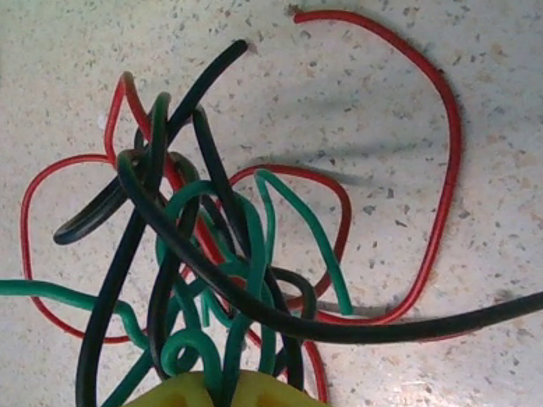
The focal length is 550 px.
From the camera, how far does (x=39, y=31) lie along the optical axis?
325 millimetres

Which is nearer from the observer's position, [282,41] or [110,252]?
[282,41]

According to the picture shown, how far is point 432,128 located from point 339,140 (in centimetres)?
3.3

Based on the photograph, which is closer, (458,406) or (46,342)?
(458,406)

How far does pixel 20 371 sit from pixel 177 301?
0.389 m

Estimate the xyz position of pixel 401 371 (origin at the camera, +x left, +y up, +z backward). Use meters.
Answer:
(-0.043, -0.056, -0.187)

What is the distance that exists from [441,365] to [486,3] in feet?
0.355

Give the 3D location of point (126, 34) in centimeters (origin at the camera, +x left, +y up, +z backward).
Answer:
(7.3, 8.5, -26.6)

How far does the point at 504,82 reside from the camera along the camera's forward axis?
15.4cm

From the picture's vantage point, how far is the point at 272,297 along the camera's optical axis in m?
0.110

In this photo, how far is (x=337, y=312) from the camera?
0.201 meters

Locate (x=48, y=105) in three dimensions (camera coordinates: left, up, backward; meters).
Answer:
(0.140, 0.062, -0.331)

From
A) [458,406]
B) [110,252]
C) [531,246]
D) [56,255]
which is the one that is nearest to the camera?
[531,246]

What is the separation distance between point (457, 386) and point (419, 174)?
0.067 metres

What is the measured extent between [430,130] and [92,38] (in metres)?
0.197

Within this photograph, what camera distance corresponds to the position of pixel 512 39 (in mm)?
151

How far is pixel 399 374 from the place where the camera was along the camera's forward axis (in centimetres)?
18.8

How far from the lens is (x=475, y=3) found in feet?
0.512

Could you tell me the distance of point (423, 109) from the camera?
0.557 feet

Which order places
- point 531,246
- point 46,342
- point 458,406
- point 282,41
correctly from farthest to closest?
point 46,342
point 282,41
point 458,406
point 531,246

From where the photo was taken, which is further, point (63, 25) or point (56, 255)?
point (56, 255)

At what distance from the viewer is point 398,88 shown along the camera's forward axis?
17.4cm

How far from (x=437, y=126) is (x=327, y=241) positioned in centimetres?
5.6
